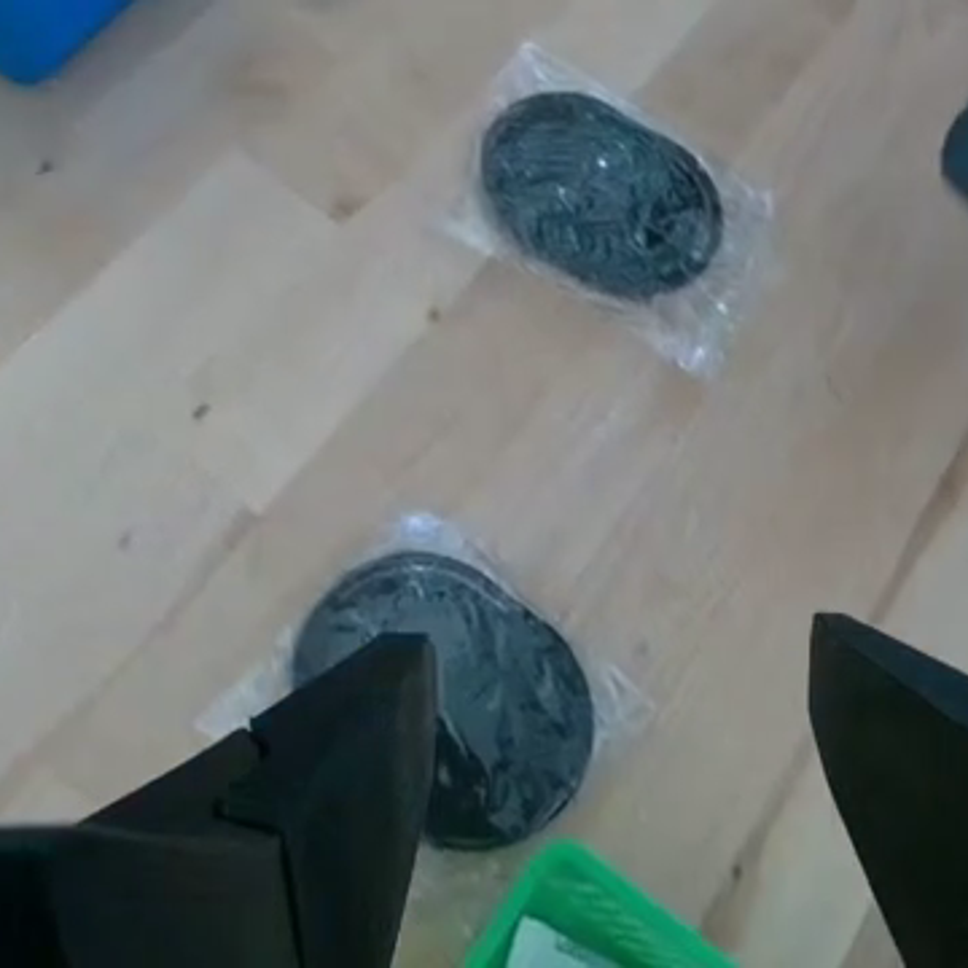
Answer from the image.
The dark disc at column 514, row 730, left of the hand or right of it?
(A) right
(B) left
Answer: B
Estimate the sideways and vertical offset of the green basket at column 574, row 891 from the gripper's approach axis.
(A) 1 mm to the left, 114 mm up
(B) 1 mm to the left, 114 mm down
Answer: B
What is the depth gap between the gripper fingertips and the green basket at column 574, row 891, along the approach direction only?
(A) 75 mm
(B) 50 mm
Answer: A
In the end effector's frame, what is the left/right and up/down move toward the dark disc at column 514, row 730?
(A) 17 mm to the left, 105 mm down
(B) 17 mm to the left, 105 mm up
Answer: A
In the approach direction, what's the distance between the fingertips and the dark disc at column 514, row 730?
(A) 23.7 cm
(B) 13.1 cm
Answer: B
